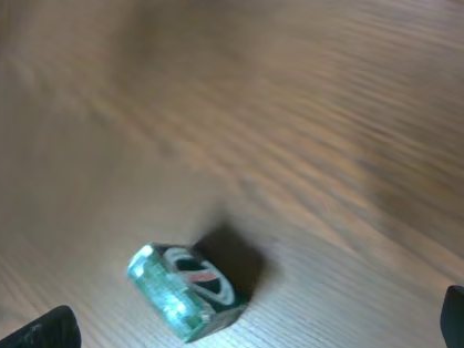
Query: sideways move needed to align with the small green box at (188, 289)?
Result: Left 3.5 cm
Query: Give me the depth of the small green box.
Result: 20.9 cm
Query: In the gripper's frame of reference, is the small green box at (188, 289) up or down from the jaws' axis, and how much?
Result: Down 6.4 cm
